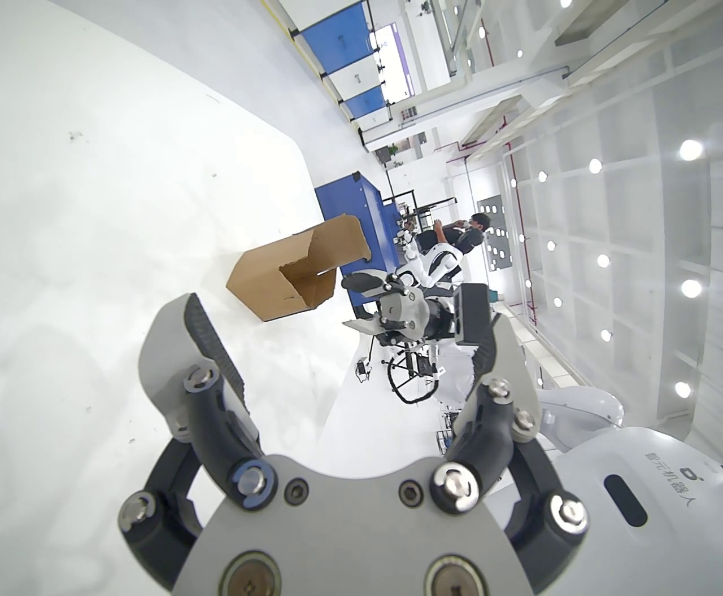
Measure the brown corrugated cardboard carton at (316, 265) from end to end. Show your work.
True size ≈ 18.9 cm
Opposite edges: (237, 296), (367, 246)
Size in the image = √((367 - 237)² + (296 - 246)²) = 139 px
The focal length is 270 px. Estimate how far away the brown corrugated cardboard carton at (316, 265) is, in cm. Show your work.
Depth = focal length · true size / size in the image = 270 · 18.9 / 139 = 36.7 cm
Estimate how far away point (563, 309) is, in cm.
633.7
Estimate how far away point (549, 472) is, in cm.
7.5
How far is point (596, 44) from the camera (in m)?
3.90
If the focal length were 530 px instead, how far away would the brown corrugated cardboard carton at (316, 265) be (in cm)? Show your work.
Depth = focal length · true size / size in the image = 530 · 18.9 / 139 = 72.1 cm
